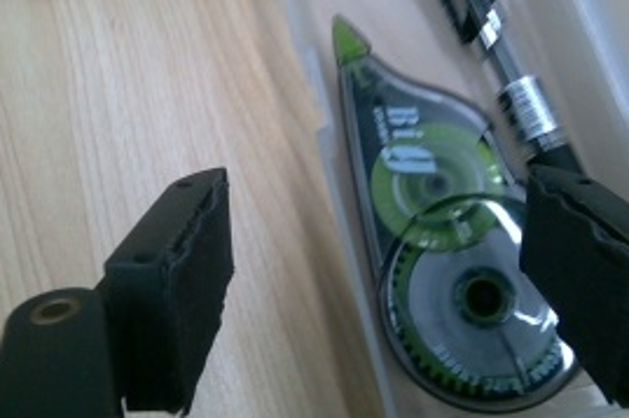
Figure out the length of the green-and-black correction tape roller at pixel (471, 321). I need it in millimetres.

81 millimetres

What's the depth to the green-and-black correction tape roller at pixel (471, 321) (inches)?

4.4 inches

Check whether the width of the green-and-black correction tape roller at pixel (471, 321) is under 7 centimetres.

yes

